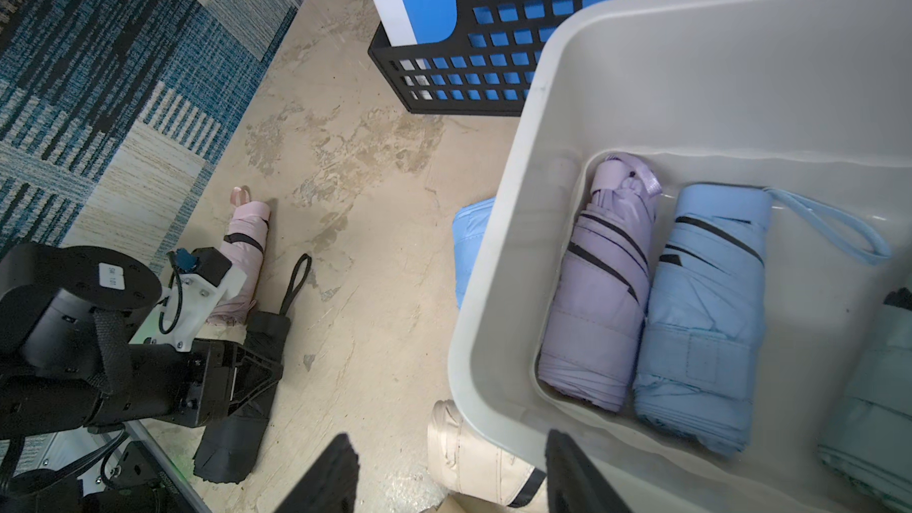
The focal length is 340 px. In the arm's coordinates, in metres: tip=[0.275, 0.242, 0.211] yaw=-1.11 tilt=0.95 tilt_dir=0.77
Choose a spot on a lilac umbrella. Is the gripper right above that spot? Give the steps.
Lilac umbrella: at (600, 286)
Going straight down, the gripper lands at: (499, 447)
Error right in the picture ~ 0.049 m
Error up in the picture ~ 0.085 m
Picture right, in the arm's axes = (cos(yaw), sin(yaw)) = (cos(-1.11), sin(-1.11)) = (0.445, -0.896)
Picture up, in the arm's axes = (-sin(yaw), cos(yaw)) = (0.896, 0.445)
Move = error right * picture right + error up * picture up = 0.049 * (0.445, -0.896) + 0.085 * (0.896, 0.445) = (0.098, -0.006) m
New position = tip + move = (0.275, 0.242) + (0.098, -0.006) = (0.373, 0.236) m
Distance to move = sqrt(0.098**2 + (-0.006)**2) = 0.098 m
Lined up (within 0.02 m)? 0.098 >= 0.02, so no
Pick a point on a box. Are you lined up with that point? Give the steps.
Box: at (496, 255)
Going straight down, the gripper lands at: (499, 447)
Error right in the picture ~ 0.002 m
Error up in the picture ~ 0.077 m
Picture right, in the arm's axes = (cos(yaw), sin(yaw)) = (cos(-1.11), sin(-1.11)) = (0.445, -0.896)
Picture up, in the arm's axes = (-sin(yaw), cos(yaw)) = (0.896, 0.445)
Move = error right * picture right + error up * picture up = 0.002 * (0.445, -0.896) + 0.077 * (0.896, 0.445) = (0.070, 0.032) m
New position = tip + move = (0.275, 0.242) + (0.070, 0.032) = (0.345, 0.274) m
Distance to move = sqrt(0.070**2 + 0.032**2) = 0.077 m
Lined up (within 0.02 m)? 0.077 >= 0.02, so no
